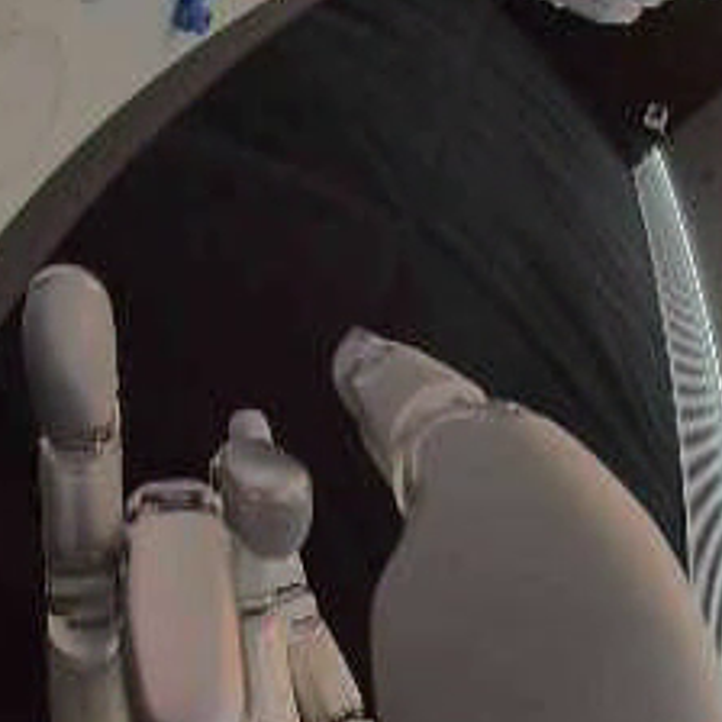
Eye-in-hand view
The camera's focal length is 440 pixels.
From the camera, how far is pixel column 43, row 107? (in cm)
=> The z-distance from the camera to pixel column 43, row 107 is 17.6 centimetres.
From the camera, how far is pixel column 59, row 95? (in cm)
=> The z-distance from the camera to pixel column 59, row 95 is 18.4 centimetres.
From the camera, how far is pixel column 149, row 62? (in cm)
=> The z-distance from the camera to pixel column 149, row 62 is 25.9 centimetres.
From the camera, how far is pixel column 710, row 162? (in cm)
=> The z-distance from the camera to pixel column 710, row 162 is 223.1 centimetres.
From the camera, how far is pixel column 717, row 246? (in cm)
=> The z-distance from the camera to pixel column 717, row 246 is 200.2 centimetres.
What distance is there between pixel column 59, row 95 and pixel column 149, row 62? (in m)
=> Going straight from pixel column 59, row 95 to pixel column 149, row 62 covers 0.092 metres.
